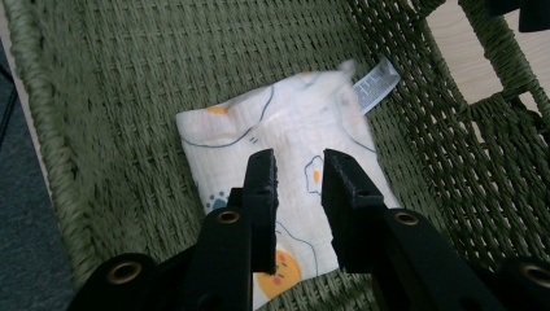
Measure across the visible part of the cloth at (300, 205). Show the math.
Physical size ≈ 14.4 cm
Edge pixels: (260, 88), (324, 272)
Size in pixels = √((324 - 260)² + (272 - 88)²) = 195 px
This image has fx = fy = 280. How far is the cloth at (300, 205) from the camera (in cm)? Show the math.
Depth = focal length × physical size / size in pixels = 280 × 14.4 / 195 = 20.7 cm
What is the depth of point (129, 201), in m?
0.188
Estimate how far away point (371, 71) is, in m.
0.286
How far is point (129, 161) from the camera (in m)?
0.197
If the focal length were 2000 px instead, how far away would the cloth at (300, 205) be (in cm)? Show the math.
Depth = focal length × physical size / size in pixels = 2000 × 14.4 / 195 = 147.7 cm
